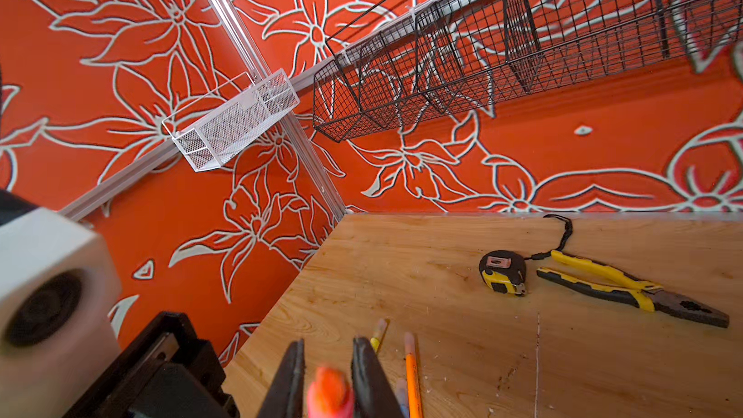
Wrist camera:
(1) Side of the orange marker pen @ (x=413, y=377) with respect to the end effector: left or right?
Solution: Right.
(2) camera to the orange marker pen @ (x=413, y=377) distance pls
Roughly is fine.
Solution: 17 inches.
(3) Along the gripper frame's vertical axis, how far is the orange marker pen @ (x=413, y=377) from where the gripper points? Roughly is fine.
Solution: Down 14 inches.
